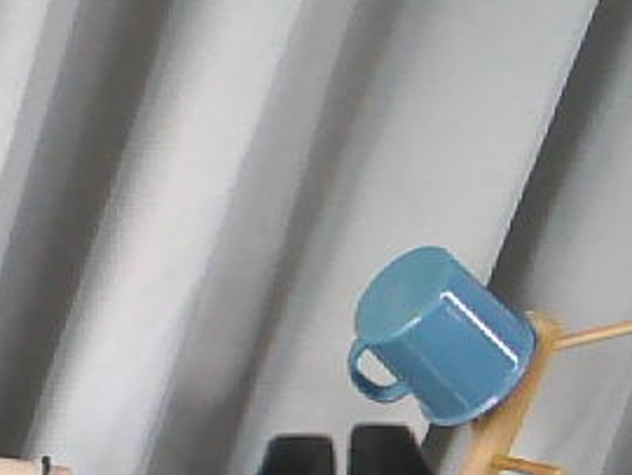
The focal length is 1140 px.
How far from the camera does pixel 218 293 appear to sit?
660 millimetres

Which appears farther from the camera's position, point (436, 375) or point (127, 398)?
point (127, 398)

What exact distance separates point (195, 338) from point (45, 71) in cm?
17.5

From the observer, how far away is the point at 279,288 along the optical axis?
28.19 inches

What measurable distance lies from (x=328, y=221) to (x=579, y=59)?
0.184m

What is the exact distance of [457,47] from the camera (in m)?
0.653

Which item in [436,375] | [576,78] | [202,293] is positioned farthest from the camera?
[576,78]

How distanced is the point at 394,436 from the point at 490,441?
1.791ft

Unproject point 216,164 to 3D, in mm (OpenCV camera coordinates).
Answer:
(-54, -39, 622)

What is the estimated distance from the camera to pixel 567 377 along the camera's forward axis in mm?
743

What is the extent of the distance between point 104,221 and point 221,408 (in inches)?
5.86

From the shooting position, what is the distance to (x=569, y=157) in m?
0.716

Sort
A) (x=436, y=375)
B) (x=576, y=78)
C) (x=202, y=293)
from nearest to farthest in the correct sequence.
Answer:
(x=436, y=375) < (x=202, y=293) < (x=576, y=78)

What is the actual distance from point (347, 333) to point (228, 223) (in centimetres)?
12.5

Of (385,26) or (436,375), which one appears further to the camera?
(385,26)

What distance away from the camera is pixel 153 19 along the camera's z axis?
24.73 inches

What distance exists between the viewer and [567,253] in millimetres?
730

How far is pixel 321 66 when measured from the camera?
0.644 metres

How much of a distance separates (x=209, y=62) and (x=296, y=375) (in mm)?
217

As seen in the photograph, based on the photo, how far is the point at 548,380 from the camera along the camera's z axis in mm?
744

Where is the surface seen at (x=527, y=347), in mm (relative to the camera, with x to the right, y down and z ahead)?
(107, 56, 578)

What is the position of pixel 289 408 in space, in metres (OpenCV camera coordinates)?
(-0.017, 0.108, 0.729)

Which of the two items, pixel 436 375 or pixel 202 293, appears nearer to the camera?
pixel 436 375
